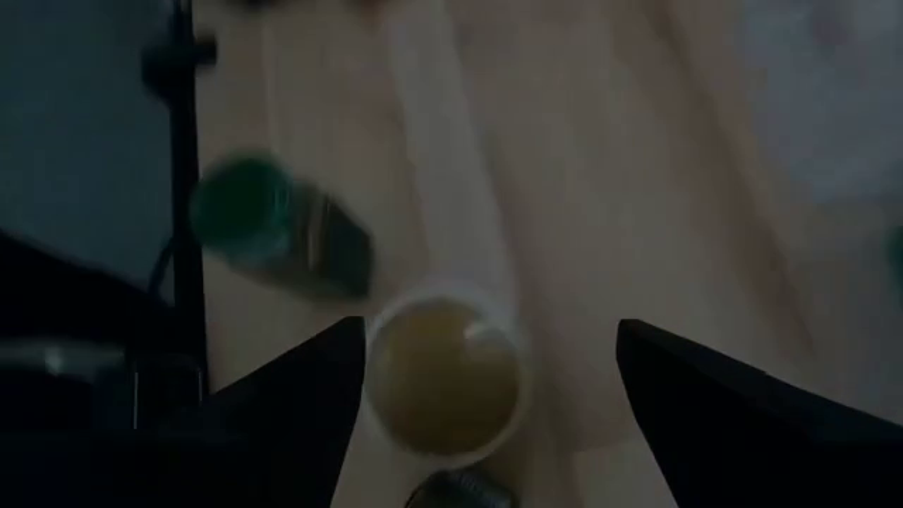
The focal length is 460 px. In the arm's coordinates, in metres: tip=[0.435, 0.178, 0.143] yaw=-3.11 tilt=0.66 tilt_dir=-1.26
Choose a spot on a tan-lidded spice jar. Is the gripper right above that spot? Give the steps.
Tan-lidded spice jar: at (445, 380)
Where the gripper would land: (515, 347)
Offset right in the picture ≈ -0.023 m
Offset up in the picture ≈ -0.010 m
Picture right, in the arm's axes = (cos(yaw), sin(yaw)) = (cos(-3.11), sin(-3.11)) = (-1.000, -0.032)
Picture up, in the arm's axes = (-sin(yaw), cos(yaw)) = (0.032, -1.000)
Move = offset right × picture right + offset up × picture up = -0.023 × (-1.000, -0.032) + (-0.010) × (0.032, -1.000) = (0.023, 0.011) m
New position = tip + move = (0.435, 0.178) + (0.023, 0.011) = (0.458, 0.189) m
Length of the move = √(0.023² + 0.011²) = 0.025 m
Lined up (within 0.02 m)? 0.025 ≥ 0.02, so no
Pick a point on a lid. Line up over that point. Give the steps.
Lid: at (240, 206)
Where the gripper would land: (515, 347)
Offset right in the picture ≈ -0.109 m
Offset up in the picture ≈ 0.057 m
Picture right, in the arm's axes = (cos(yaw), sin(yaw)) = (cos(-3.11), sin(-3.11)) = (-1.000, -0.032)
Picture up, in the arm's axes = (-sin(yaw), cos(yaw)) = (0.032, -1.000)
Move = offset right × picture right + offset up × picture up = -0.109 × (-1.000, -0.032) + 0.057 × (0.032, -1.000) = (0.111, -0.054) m
New position = tip + move = (0.435, 0.178) + (0.111, -0.054) = (0.546, 0.124) m
Length of the move = √(0.111² + (-0.054)²) = 0.123 m
Lined up before the move (within 0.02 m)? 0.123 ≥ 0.02, so no
